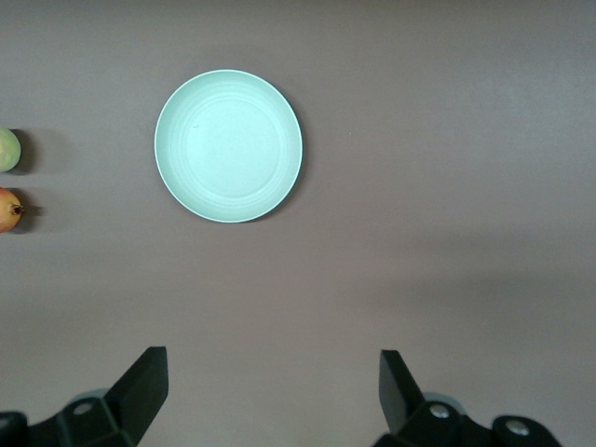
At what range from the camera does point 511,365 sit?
0.60 m

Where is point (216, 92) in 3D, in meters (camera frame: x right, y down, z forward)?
(-0.128, -0.202, 0.549)

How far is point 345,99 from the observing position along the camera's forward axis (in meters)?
0.55

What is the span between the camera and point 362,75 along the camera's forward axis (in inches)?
21.20

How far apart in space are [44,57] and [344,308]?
627 millimetres

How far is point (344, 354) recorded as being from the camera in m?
0.61

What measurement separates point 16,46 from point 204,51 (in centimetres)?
30.1

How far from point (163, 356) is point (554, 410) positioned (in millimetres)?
720

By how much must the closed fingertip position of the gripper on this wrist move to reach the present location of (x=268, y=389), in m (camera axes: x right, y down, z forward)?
(-0.045, 0.232, 0.472)

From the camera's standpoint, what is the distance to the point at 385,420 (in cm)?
63.1

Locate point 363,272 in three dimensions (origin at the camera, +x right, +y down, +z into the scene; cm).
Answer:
(10.3, 7.7, 58.9)

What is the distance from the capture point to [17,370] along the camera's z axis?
0.66m

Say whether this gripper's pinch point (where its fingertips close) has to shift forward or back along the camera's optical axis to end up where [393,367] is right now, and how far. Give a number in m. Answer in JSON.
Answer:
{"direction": "back", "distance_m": 0.035}

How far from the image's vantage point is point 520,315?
1.917ft

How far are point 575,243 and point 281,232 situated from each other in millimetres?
462

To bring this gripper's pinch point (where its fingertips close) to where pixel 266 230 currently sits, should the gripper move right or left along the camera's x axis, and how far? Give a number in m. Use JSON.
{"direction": "left", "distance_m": 0.044}

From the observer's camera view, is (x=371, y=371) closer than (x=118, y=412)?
No

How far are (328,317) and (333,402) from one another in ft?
0.53

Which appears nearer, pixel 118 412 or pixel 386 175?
pixel 118 412

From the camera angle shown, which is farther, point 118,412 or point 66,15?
point 66,15

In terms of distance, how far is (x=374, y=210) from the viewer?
571 mm

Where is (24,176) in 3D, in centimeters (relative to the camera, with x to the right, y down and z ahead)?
(-46.2, -8.1, 59.8)

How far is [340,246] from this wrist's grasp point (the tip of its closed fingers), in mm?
428

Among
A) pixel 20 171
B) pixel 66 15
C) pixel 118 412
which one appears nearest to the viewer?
pixel 118 412

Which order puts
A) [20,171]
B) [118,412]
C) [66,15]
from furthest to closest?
[20,171]
[66,15]
[118,412]

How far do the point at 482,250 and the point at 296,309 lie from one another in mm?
316

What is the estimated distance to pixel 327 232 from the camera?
1.909ft
